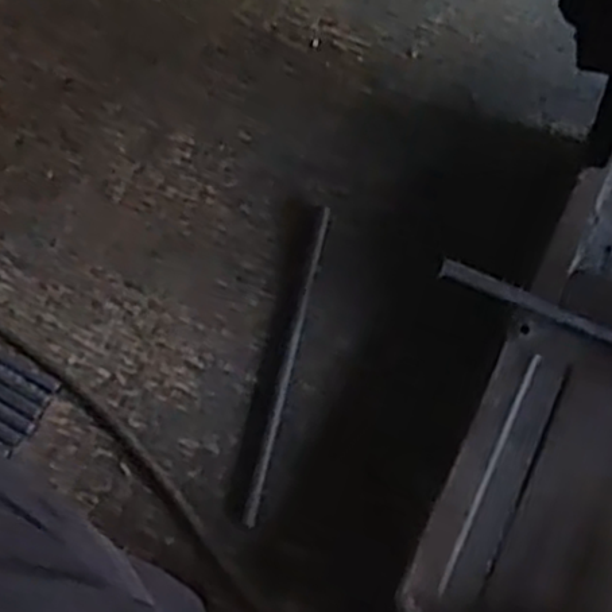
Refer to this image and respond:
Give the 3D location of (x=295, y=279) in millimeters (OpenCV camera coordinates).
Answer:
(-8, -21, 800)

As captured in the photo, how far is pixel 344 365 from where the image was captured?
756 mm

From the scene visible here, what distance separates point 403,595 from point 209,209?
36.8cm

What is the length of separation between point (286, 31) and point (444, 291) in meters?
0.327

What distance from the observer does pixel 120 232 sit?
2.715 feet

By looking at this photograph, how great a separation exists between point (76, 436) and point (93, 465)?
2.8 cm

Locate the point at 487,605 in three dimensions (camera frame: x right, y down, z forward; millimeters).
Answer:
(114, 188, 619)

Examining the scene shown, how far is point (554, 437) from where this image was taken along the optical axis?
26.28 inches

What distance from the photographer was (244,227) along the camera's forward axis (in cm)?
82.8

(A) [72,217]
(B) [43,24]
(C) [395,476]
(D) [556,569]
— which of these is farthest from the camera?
(B) [43,24]

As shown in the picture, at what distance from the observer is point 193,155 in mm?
865

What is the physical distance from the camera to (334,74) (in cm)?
89.8

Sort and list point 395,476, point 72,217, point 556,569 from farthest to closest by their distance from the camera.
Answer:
point 72,217 → point 395,476 → point 556,569

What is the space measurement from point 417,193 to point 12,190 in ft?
1.120

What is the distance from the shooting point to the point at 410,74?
0.896 metres

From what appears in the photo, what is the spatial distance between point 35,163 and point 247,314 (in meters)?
0.236

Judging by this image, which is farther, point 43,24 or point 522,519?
point 43,24

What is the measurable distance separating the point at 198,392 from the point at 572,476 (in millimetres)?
286

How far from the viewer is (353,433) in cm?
72.8

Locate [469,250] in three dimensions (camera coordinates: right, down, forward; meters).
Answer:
(0.126, -0.043, 0.762)

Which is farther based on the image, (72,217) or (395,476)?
(72,217)

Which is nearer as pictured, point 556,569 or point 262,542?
point 556,569

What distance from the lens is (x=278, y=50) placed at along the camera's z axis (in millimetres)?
912
